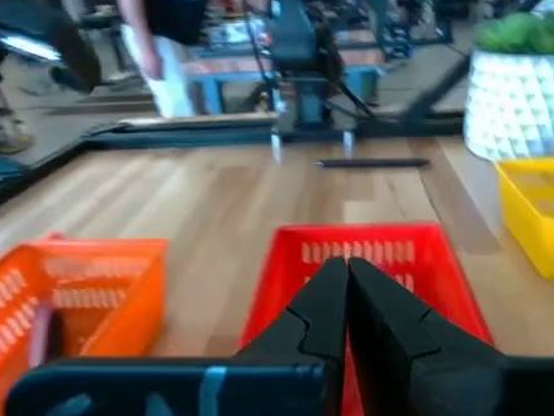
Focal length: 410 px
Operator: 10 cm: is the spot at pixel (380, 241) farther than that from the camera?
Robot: Yes.
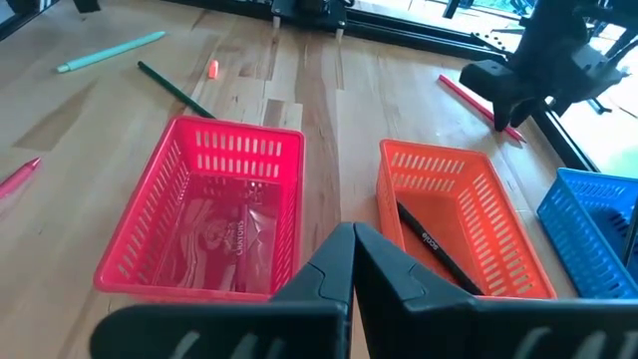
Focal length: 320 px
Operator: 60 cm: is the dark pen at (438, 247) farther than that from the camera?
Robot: No.
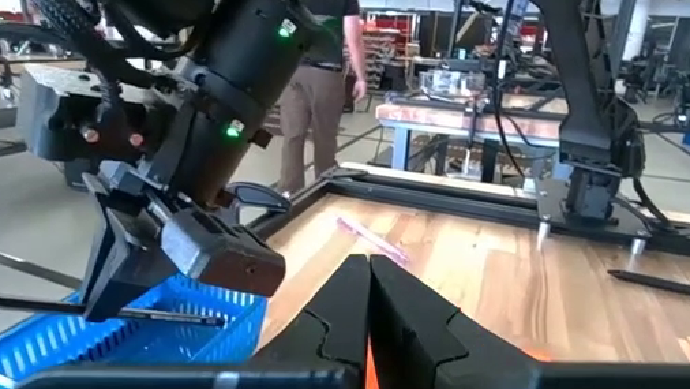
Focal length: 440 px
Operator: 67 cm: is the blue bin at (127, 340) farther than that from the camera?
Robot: No.
